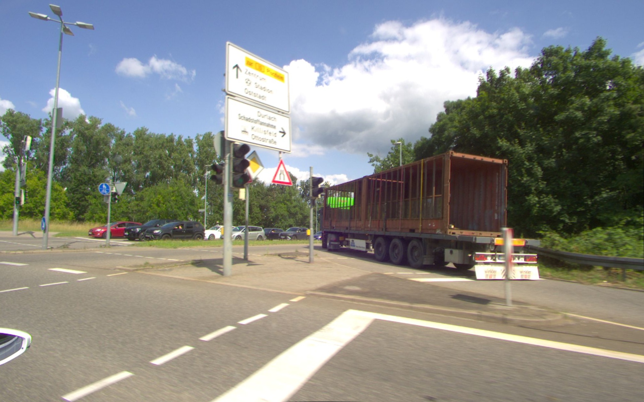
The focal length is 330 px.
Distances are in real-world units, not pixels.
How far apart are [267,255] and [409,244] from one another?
6.41 metres

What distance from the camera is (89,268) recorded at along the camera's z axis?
372 inches

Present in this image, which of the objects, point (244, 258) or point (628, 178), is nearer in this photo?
point (244, 258)

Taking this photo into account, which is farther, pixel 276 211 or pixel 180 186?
pixel 276 211

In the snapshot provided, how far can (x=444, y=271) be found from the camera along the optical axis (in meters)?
11.8

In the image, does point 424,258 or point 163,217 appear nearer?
point 424,258

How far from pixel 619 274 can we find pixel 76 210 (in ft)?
290

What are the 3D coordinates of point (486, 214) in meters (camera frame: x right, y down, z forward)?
(5.97, 0.26, 12.00)

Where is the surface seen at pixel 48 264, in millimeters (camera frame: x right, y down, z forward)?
(-8280, 1673, 9945)

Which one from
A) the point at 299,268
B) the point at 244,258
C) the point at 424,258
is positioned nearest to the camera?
the point at 299,268

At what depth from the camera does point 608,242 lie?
11.1 meters

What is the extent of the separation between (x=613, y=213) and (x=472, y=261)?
11.0 meters

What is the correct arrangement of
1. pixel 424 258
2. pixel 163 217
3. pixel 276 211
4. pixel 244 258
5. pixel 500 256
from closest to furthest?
pixel 500 256
pixel 424 258
pixel 244 258
pixel 163 217
pixel 276 211

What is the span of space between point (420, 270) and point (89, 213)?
75.1 metres

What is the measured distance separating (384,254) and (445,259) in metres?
2.49

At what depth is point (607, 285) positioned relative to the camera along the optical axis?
9299 millimetres

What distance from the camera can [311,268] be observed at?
10.8 metres

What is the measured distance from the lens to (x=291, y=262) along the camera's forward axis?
12.7 m

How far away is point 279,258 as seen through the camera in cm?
1393

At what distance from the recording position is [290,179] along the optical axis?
9.84 metres

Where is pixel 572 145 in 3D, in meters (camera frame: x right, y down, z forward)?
(13.10, -3.09, 17.24)

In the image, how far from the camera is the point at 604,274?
10.3m

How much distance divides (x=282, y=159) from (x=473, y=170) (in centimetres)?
763
